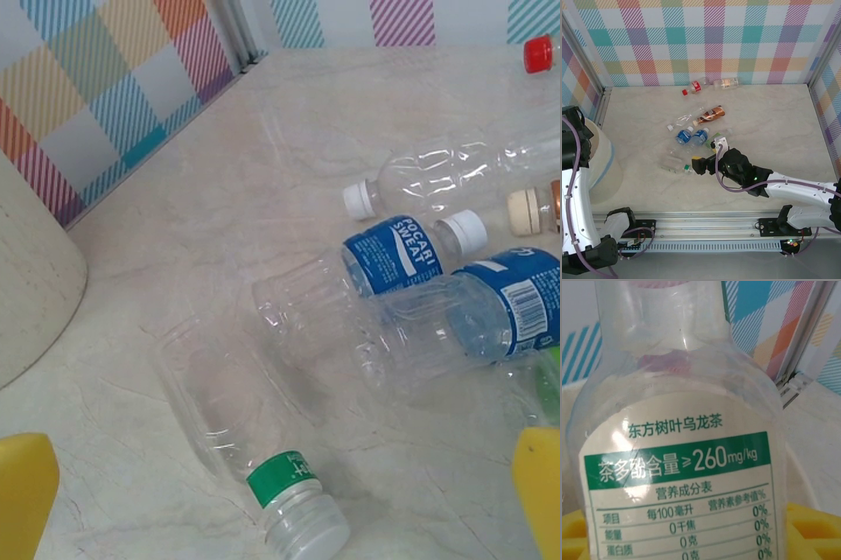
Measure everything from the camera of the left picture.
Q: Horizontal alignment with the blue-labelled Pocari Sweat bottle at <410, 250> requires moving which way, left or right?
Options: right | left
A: right
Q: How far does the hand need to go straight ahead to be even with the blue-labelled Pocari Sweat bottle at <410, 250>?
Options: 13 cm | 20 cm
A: 20 cm
